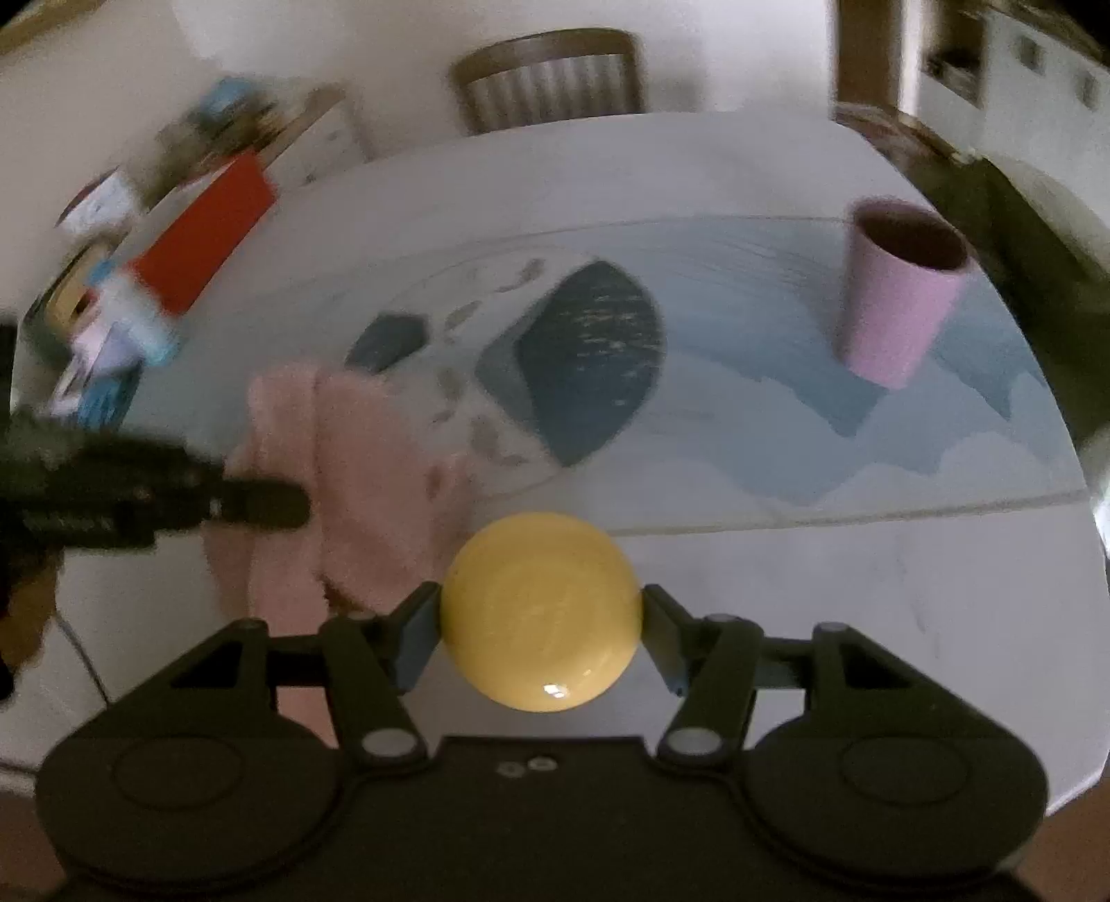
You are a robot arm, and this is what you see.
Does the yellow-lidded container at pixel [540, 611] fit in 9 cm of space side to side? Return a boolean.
True
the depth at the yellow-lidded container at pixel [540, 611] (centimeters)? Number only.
12.1
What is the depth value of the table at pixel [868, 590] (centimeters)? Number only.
21.9
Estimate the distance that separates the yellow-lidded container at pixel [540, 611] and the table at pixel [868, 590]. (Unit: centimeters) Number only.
19.3
